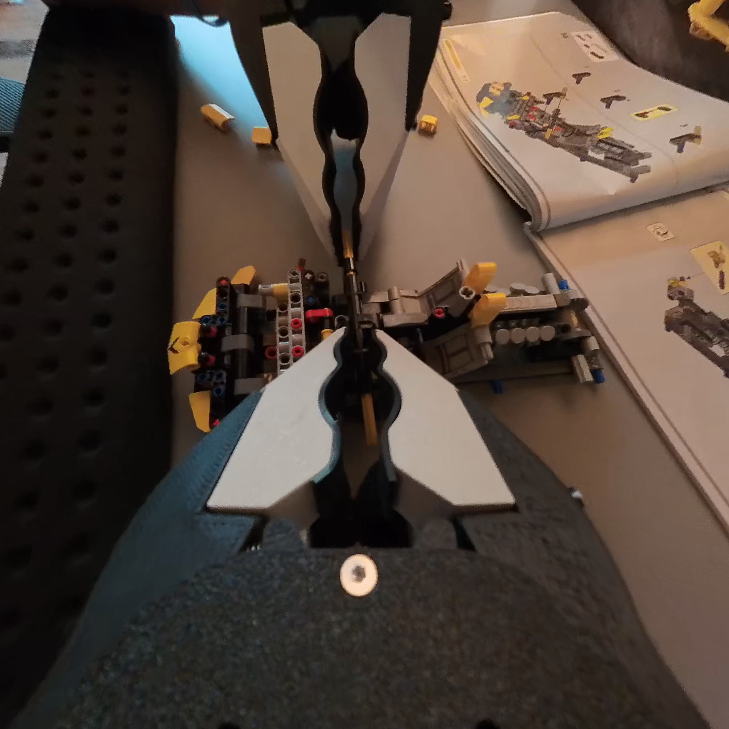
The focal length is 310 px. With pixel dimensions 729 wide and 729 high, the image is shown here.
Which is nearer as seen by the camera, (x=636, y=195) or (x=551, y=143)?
(x=636, y=195)

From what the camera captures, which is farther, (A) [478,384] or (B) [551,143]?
(B) [551,143]

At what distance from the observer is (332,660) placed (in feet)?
0.135

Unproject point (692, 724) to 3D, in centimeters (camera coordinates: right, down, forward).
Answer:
(4.2, 4.6, 3.9)

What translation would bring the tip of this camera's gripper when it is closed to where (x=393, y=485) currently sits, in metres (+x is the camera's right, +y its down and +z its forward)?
(0.008, 0.043, -0.082)

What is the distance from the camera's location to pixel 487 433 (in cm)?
8.1

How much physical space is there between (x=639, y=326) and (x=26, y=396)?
0.353 metres

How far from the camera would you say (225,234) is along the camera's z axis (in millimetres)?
214

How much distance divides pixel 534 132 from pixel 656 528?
29.4 centimetres

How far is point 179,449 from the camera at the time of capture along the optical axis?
164mm

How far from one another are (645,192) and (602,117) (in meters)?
0.094

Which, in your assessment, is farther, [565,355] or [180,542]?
[565,355]

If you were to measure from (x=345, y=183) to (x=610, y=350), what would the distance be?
0.218 meters

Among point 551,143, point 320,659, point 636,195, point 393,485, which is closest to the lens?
point 320,659

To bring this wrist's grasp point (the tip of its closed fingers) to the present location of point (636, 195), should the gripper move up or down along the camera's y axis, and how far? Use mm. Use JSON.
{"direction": "up", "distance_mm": 107}

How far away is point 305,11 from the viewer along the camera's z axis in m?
0.132

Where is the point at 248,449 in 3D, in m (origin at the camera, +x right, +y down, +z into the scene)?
(-0.029, 0.021, 0.076)

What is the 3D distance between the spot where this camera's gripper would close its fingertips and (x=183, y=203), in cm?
17.9

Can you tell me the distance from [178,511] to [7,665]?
13.9cm

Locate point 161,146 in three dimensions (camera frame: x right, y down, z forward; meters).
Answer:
(-0.148, -0.159, 0.223)

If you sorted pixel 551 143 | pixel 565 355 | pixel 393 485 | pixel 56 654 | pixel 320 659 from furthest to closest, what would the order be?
pixel 551 143
pixel 565 355
pixel 56 654
pixel 393 485
pixel 320 659

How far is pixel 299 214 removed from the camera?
0.224m

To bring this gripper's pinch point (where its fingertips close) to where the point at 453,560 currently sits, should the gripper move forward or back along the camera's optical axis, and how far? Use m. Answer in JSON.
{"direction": "back", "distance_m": 0.101}

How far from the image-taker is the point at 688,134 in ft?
0.764

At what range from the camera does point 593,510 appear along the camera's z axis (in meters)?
0.164

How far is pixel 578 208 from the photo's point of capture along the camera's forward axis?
216mm
